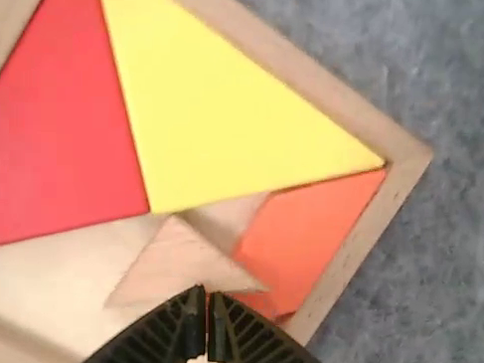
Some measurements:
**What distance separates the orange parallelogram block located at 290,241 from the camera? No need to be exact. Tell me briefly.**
Depth: 13 cm.

